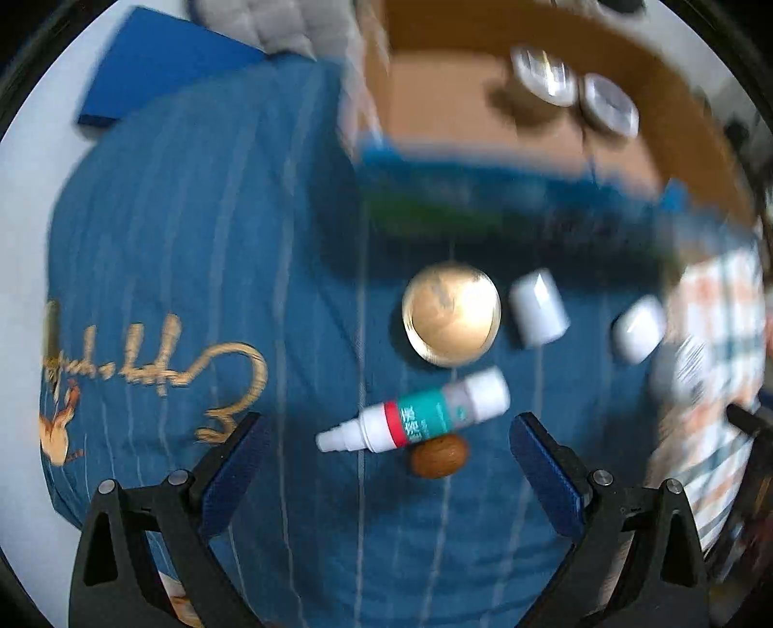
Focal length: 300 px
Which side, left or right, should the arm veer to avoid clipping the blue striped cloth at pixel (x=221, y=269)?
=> Right
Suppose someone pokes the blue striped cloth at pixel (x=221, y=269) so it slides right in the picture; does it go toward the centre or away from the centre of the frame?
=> Toward the centre
